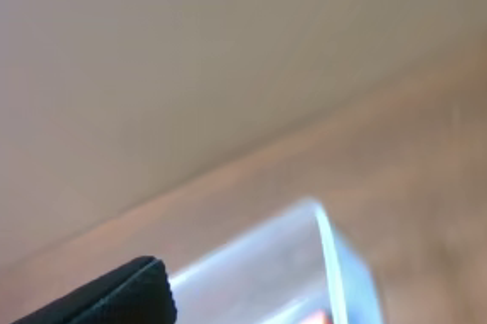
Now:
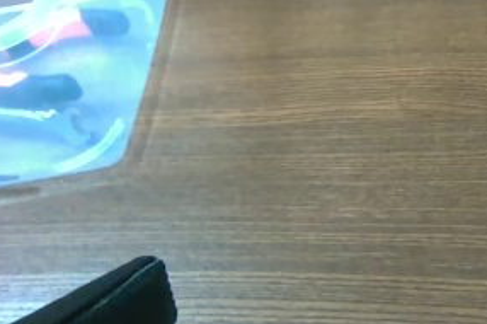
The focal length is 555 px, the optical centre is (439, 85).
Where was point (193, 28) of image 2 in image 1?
[398, 299]
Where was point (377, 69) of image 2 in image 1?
out of view
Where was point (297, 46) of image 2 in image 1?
[484, 301]
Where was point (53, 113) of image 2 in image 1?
out of view
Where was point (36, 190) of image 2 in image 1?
out of view
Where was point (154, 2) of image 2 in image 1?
[368, 290]
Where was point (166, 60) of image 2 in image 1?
out of view
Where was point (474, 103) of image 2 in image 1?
out of view
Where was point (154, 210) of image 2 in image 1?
out of view
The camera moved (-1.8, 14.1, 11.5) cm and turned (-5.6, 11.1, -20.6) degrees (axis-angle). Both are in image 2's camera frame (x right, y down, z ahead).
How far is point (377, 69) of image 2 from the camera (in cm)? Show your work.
In image 1: out of view, so can't triangulate
Depth ≈ 32.4 cm
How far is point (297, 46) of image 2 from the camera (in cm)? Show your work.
In image 1: (484, 301)
Lens distortion: small
Corrected for the turn = (484, 301) rotated by (5.6, -11.1, 20.6) degrees = (310, 227)
Shift in y = 227 - 46 = 181 px
Pixels from centre = 227 - 85 = 142 px
Depth = (focal length * move down - pixels from centre * move ahead) / shift = (555 * 14.1 - 142 * 11.5) / 181 = (7825.5 - 1633) / 181 = 6192.5 / 181 = 34.2 cm
